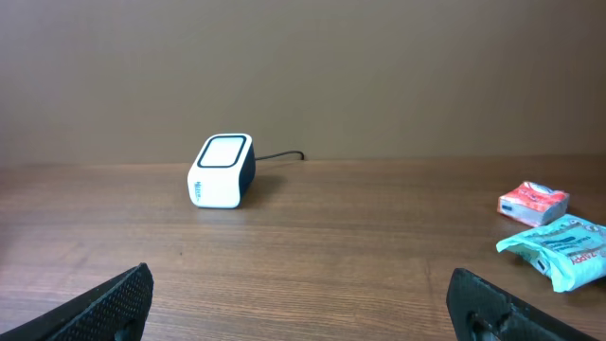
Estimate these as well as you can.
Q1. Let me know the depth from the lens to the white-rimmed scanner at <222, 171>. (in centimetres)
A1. 48.1 cm

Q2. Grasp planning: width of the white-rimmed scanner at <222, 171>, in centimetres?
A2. 10.9 cm

